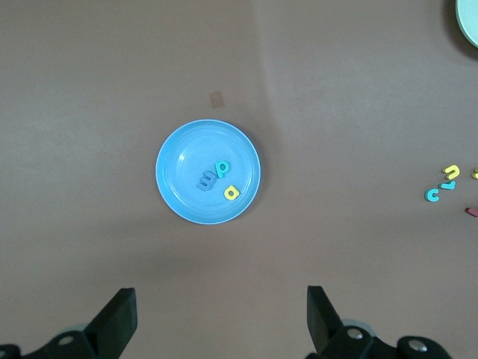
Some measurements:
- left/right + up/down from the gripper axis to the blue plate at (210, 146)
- 5.0 centimetres to the left, then 9.7 centimetres up
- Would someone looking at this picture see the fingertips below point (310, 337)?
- no
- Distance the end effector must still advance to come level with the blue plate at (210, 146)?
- 40.2 centimetres
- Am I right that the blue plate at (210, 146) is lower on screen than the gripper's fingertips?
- no
